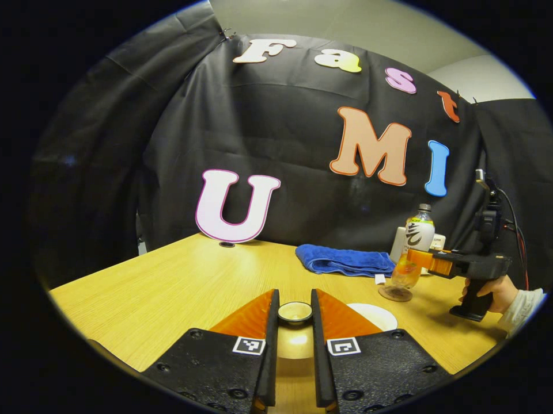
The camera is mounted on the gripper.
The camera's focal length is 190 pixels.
[request] Tell me how far into the scene the point at 355,108 sits, measured from the camera. Report lengths in inches.
[reply] 25.7 inches
[request] Identify the one closer to the camera: the point at 413,242 or the point at 321,138.
[reply] the point at 413,242
[request] If you stretched a string from the point at 406,113 straight to the point at 413,242, how long would it be in inches?
[reply] 32.1 inches
[request] If I drew a straight line from the point at 319,198 to the point at 383,186, how long would it be in inches?
[reply] 11.8 inches
[request] Looking at this photo, what's the depth of the point at 383,186 in inches?
[reply] 27.8 inches
[request] What depth does the camera see the point at 406,113 at in inches?
[reply] 25.7 inches
[request] How far is the point at 319,198 from me, looking through this camera in inches?
[reply] 29.0 inches
